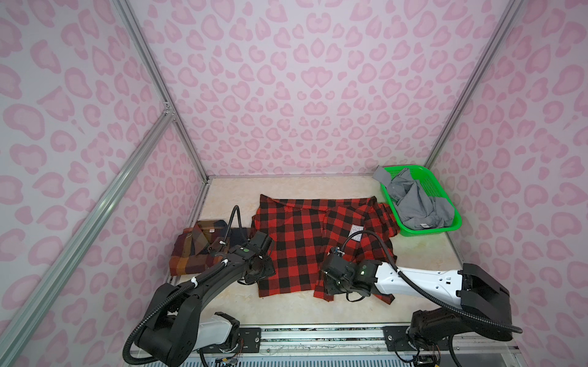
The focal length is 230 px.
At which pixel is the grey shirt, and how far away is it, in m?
(419, 210), 1.040 m
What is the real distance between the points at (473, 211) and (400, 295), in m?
0.460
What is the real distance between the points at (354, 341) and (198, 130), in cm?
105.4
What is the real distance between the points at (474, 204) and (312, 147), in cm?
72.8
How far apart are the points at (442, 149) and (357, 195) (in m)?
0.458
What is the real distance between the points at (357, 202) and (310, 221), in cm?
25.4
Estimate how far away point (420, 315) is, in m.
0.659
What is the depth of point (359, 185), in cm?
119.2
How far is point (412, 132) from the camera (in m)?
1.071
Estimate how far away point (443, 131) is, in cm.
104.9
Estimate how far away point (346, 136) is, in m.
1.083
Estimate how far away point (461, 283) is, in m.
0.450
